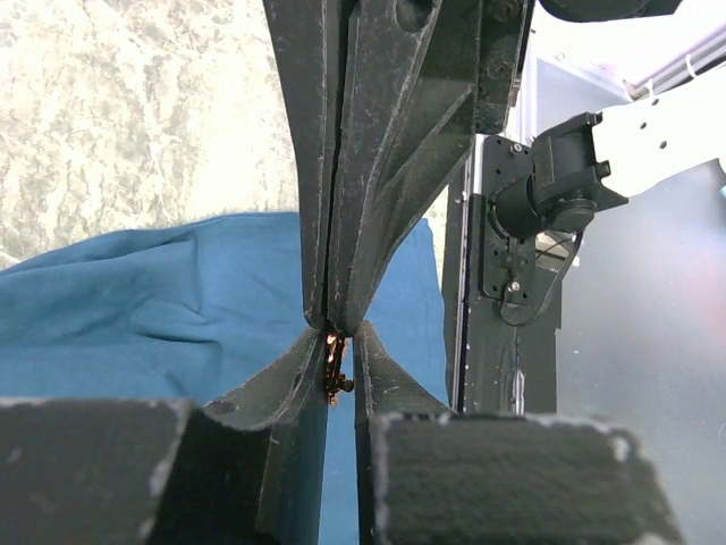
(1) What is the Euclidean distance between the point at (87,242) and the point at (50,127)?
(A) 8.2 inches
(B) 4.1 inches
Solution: B
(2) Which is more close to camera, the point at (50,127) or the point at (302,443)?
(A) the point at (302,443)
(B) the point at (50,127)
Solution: A
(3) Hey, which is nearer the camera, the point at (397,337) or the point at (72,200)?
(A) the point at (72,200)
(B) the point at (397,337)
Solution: A
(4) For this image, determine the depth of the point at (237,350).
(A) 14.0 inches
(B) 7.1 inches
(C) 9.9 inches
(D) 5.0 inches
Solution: A
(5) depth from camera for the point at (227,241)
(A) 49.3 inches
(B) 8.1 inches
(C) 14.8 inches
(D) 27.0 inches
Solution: C
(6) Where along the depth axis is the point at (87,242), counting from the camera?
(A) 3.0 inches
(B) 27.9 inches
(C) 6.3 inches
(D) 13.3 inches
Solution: D
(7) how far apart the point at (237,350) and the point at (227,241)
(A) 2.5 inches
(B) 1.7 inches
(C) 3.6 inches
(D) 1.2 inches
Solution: C
